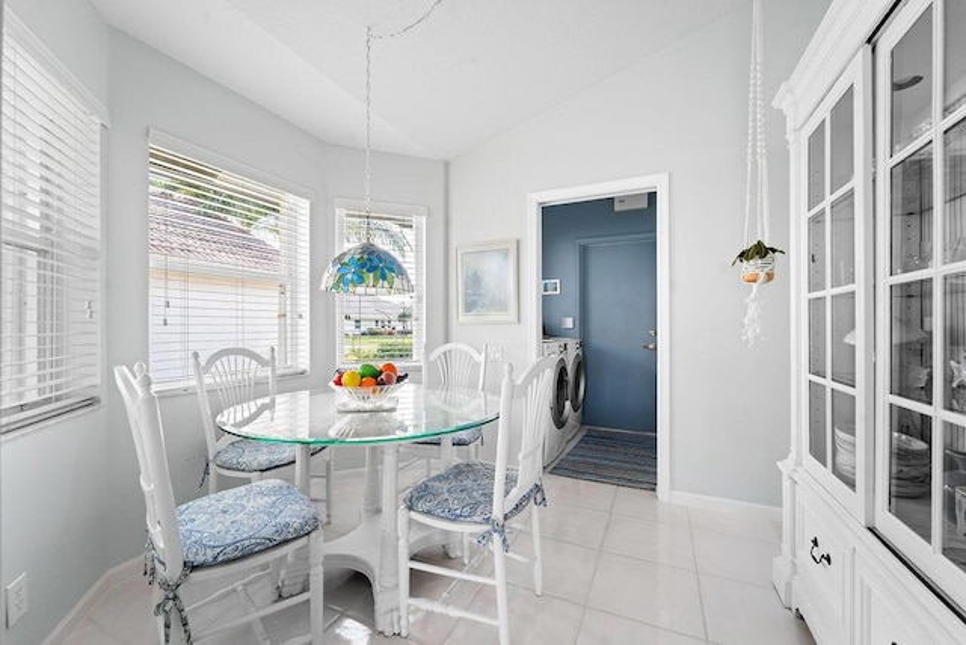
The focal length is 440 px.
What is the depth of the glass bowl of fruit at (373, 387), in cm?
185.4
